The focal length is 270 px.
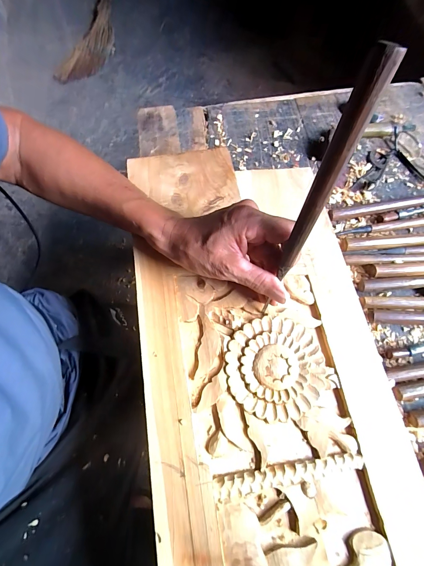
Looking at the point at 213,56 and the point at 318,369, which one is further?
the point at 213,56

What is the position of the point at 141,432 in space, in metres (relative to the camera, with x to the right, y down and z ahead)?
(-0.113, 0.241, 0.443)

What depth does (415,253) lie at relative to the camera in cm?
39.2

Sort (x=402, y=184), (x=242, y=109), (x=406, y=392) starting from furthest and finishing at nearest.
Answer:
(x=242, y=109) > (x=402, y=184) > (x=406, y=392)

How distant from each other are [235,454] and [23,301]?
28.4cm

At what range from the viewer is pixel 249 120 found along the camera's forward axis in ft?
1.663

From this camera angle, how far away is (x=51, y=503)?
35.3 cm

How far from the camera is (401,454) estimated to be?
28.2 centimetres

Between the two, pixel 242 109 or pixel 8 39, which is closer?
pixel 242 109

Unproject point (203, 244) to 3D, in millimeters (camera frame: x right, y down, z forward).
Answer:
(-8, -37, 265)

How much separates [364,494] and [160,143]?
0.554 metres

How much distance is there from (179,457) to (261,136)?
0.501 m

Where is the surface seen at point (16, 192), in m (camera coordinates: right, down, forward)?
(-0.711, -0.328, 1.001)

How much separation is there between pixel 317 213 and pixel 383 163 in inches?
14.28

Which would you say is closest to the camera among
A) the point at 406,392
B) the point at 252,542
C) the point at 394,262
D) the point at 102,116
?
the point at 252,542

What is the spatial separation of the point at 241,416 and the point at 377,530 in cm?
15.2

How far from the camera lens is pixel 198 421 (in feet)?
0.921

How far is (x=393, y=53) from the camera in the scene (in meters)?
0.137

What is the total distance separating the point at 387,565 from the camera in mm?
241

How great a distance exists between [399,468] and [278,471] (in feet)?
0.412

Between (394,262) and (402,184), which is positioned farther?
(402,184)

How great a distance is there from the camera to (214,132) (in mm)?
495

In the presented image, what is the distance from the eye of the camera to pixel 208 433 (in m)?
0.280
